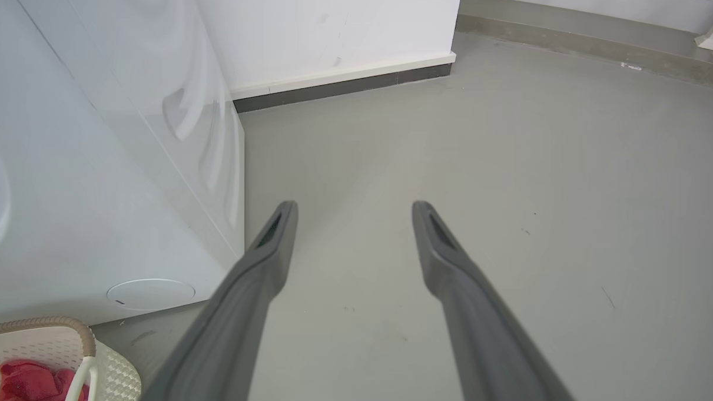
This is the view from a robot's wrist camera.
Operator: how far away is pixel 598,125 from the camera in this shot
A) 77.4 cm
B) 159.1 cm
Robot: A
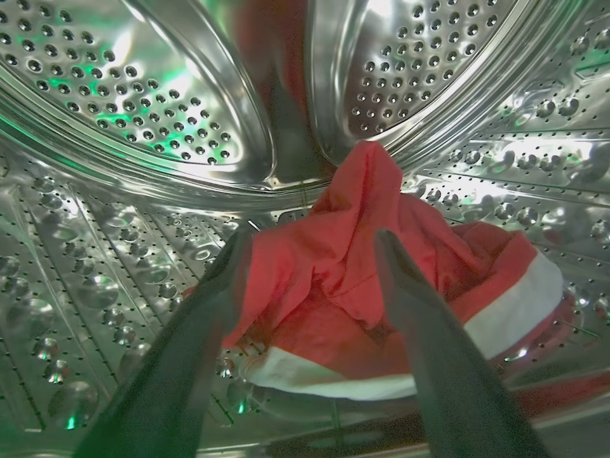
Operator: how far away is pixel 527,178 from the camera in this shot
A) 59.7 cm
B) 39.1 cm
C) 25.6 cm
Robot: C
